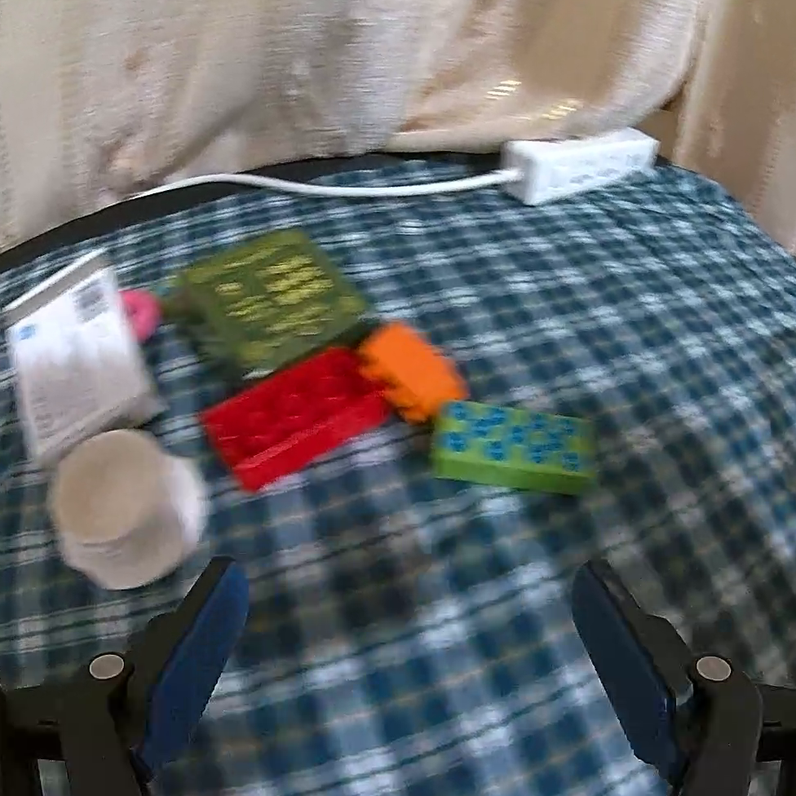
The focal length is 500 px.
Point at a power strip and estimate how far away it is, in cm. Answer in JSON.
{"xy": [552, 167], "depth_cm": 32.7}
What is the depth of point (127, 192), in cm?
33.5
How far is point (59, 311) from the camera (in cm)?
19.9
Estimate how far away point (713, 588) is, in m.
0.166
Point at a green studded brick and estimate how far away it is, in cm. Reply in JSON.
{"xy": [479, 444], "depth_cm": 19.0}
